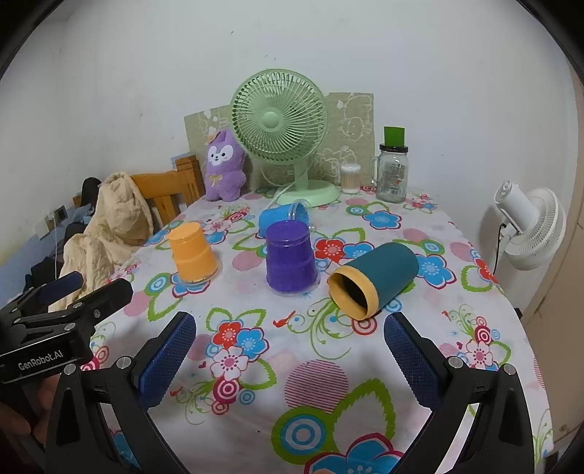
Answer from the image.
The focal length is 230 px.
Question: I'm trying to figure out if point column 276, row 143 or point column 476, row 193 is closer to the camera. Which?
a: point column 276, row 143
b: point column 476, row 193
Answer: a

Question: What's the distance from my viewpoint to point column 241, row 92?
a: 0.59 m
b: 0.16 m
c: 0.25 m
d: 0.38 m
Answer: d

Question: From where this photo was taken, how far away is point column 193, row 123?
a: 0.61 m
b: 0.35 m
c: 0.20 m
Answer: a

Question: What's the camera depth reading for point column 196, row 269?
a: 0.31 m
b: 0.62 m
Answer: a

